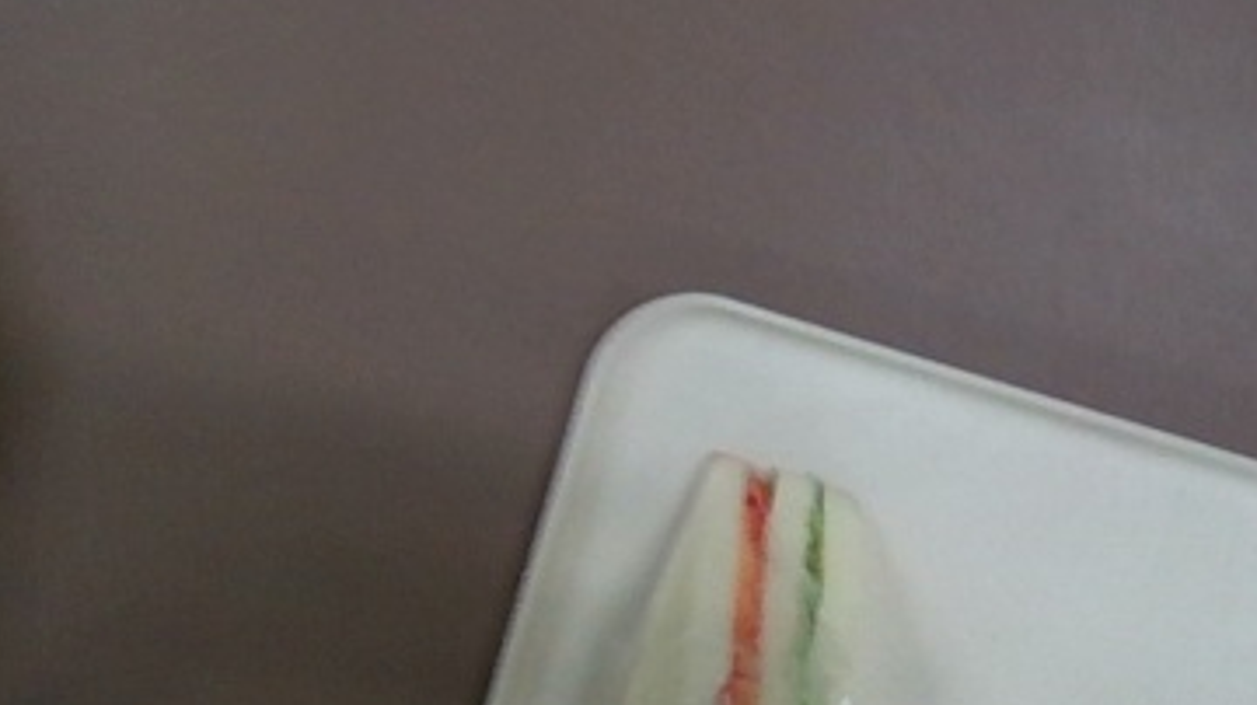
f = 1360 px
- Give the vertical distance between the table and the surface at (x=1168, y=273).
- 0.0 cm
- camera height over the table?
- 41.7 cm
